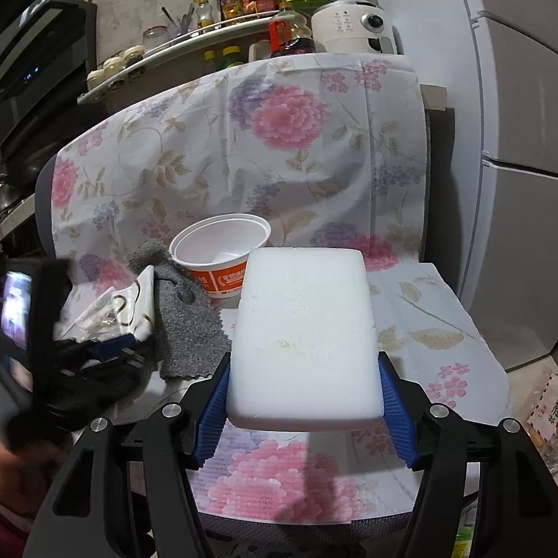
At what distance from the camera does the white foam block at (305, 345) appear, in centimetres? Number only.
11.2
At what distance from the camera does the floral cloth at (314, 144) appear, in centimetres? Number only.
34.1
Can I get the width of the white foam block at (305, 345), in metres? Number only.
0.064
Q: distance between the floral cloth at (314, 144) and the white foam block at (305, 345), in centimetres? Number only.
32.8
